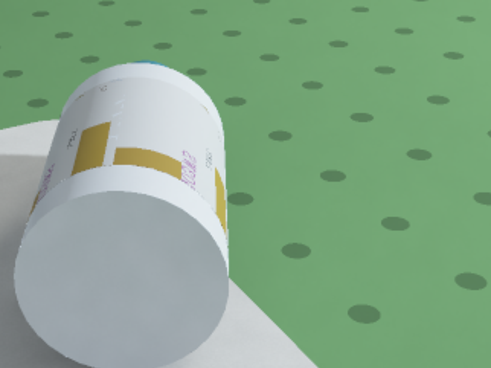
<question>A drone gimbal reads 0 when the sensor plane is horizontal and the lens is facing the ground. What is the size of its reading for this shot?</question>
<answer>About 62°.</answer>
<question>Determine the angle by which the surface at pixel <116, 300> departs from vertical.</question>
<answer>About 0°.</answer>
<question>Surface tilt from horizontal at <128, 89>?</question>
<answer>About 2°.</answer>
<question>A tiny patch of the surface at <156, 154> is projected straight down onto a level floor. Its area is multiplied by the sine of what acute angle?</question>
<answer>About 71°.</answer>
